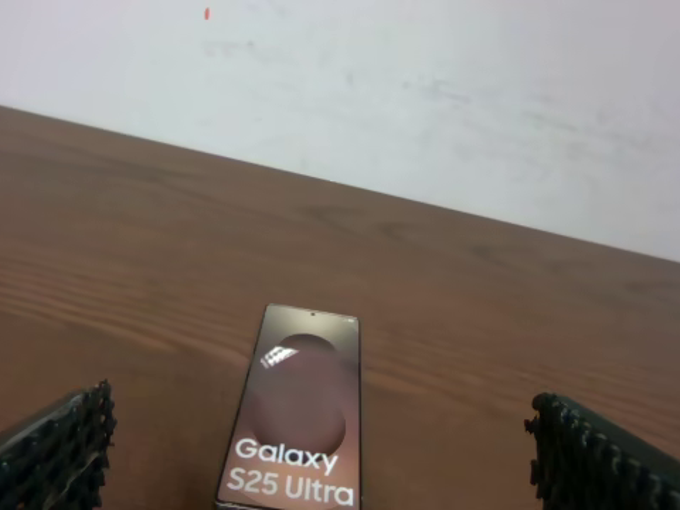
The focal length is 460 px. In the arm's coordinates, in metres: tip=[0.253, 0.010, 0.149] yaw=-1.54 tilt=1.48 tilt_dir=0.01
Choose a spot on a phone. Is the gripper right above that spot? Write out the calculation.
Phone: pixel (293, 452)
Where the gripper would land: below the image
Offset right in the image ≈ 0.011 m
Offset up in the image ≈ 0.098 m
Image right, in the arm's axes = (cos(yaw), sin(yaw)) = (cos(-1.54), sin(-1.54)) = (0.031, -1.000)
Image up, in the arm's axes = (-sin(yaw), cos(yaw)) = (1.000, 0.031)
Move = offset right × image right + offset up × image up = 0.011 × (0.031, -1.000) + 0.098 × (1.000, 0.031) = (0.098, -0.008) m
Target = tip + move = (0.253, 0.010) + (0.098, -0.008) = (0.351, 0.002) m
Length of the move = √(0.098² + (-0.008)²) = 0.098 m
Lined up (within 0.02 m)? 0.098 ≥ 0.02, so no
